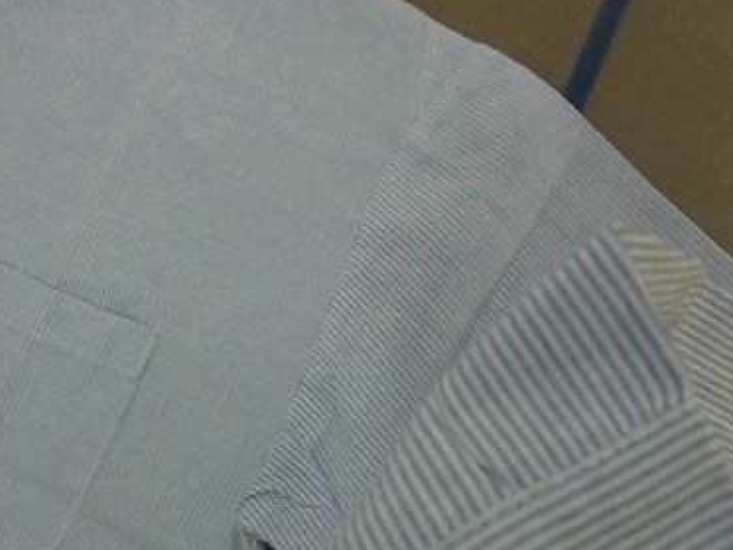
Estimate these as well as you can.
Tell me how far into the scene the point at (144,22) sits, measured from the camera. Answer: approx. 17.0 in
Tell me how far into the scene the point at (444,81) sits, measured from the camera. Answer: approx. 15.3 in
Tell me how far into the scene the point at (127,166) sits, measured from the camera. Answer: approx. 16.2 in
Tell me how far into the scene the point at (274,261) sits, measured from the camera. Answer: approx. 15.1 in
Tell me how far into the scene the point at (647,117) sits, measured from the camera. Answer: approx. 14.7 in
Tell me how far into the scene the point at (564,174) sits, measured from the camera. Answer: approx. 14.6 in
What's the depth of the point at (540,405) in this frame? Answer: approx. 7.1 in
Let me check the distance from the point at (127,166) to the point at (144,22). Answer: approx. 2.8 in
